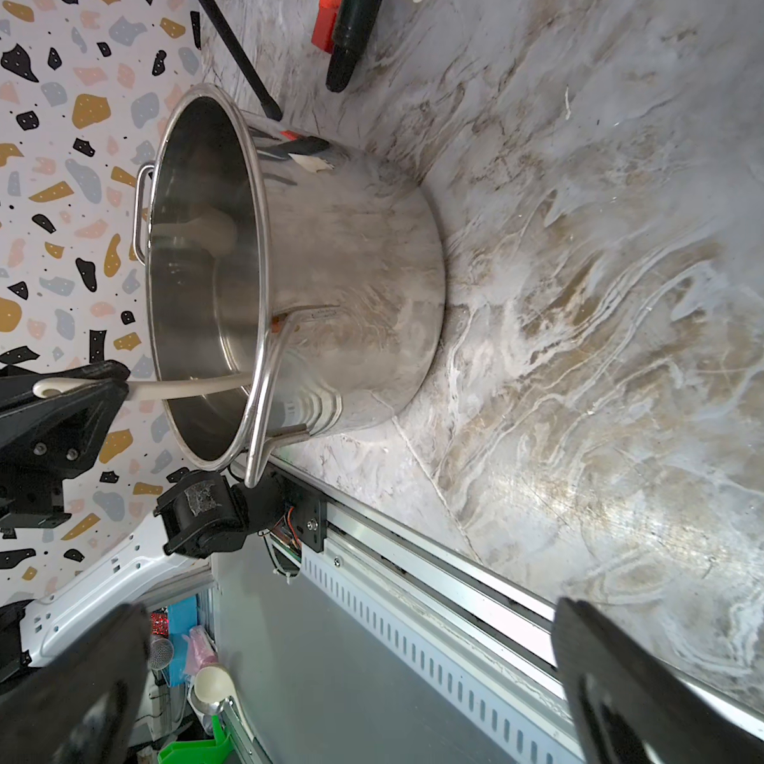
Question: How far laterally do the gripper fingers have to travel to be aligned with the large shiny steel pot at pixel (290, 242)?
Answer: That's 4 cm to the left.

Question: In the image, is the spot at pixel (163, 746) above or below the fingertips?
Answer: The spot at pixel (163, 746) appears below the fingertips in the image.

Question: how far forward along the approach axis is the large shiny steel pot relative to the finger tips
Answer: Approx. 19 cm.

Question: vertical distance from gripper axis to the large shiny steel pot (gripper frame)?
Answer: It's 4 cm up.

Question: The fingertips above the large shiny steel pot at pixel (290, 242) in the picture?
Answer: No.

